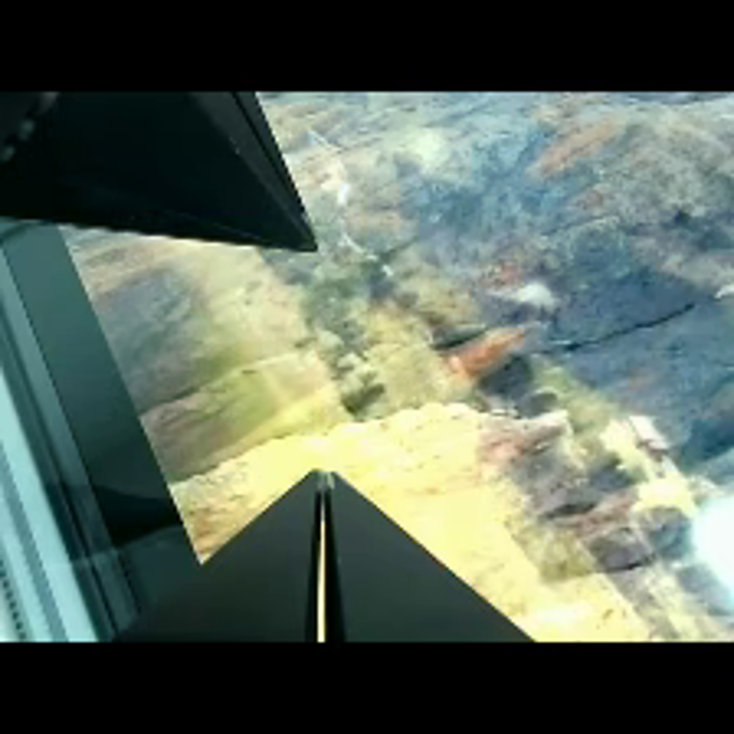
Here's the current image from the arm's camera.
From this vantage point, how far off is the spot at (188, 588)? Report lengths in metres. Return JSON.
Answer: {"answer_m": 0.155}
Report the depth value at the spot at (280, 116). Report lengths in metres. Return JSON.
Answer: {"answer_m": 0.496}
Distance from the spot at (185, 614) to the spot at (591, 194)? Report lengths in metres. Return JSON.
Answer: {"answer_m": 0.377}
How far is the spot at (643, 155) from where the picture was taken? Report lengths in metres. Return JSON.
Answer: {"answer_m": 0.434}
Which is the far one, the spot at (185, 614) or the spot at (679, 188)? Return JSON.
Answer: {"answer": "spot at (679, 188)"}
